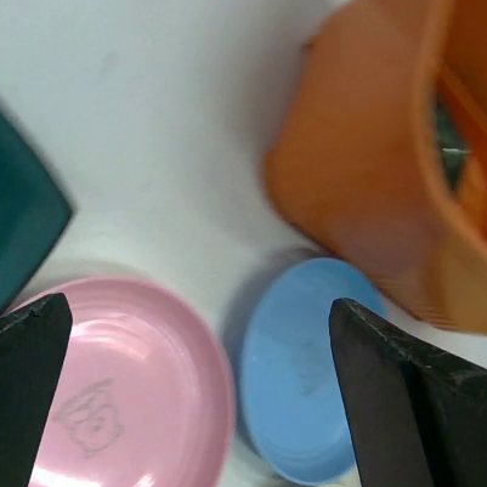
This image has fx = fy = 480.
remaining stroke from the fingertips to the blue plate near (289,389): 9.6 centimeters.
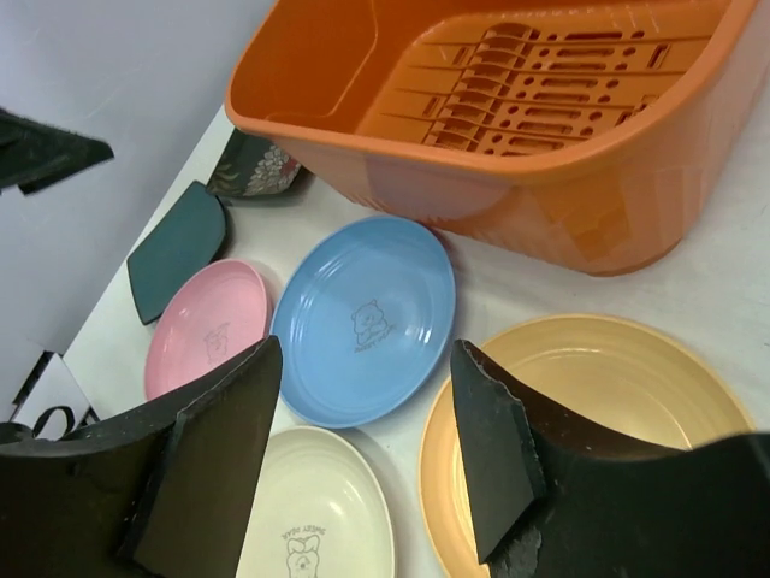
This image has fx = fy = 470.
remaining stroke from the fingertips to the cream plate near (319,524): 1.4 centimeters.
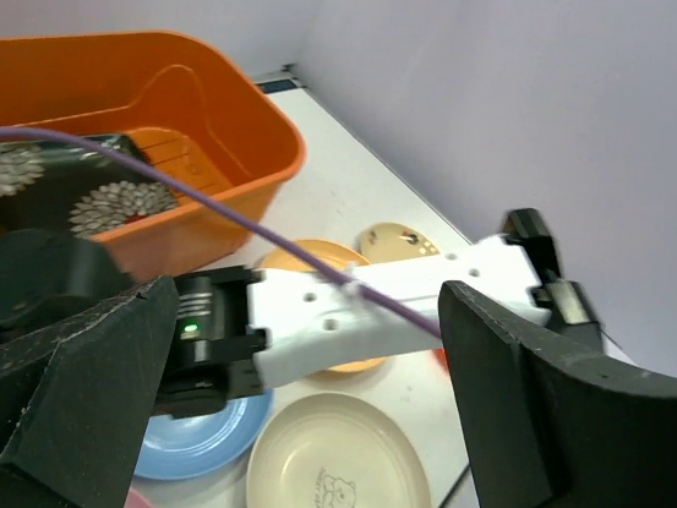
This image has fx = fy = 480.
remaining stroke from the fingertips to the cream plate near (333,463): 5.2 centimeters.
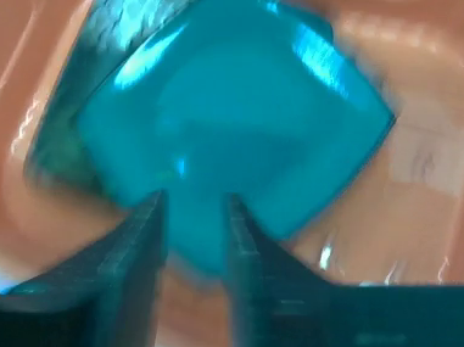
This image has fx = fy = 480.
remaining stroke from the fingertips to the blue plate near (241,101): 15.6 centimeters.
